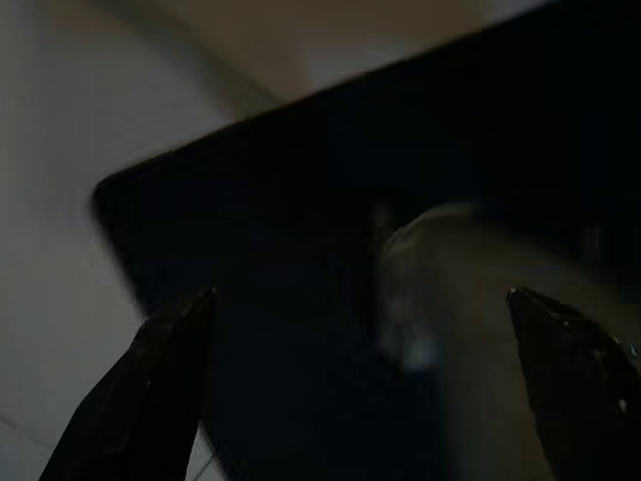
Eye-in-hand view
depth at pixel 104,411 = 7.2 cm
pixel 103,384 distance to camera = 7.7 cm
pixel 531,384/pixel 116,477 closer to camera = pixel 116,477
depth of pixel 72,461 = 6.6 cm
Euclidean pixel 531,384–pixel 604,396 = 2.6 cm
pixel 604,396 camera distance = 7.6 cm
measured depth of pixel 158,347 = 8.4 cm
